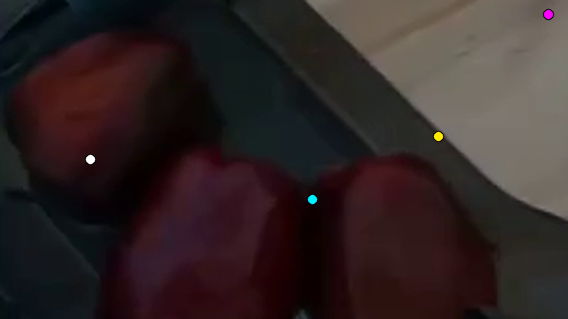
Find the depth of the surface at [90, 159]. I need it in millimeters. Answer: 209 mm
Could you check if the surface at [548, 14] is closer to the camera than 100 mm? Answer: no
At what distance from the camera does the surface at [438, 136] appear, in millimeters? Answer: 267 mm
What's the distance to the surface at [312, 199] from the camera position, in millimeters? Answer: 215 mm
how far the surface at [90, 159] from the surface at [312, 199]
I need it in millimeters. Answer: 78 mm
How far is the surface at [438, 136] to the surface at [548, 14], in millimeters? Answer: 66 mm
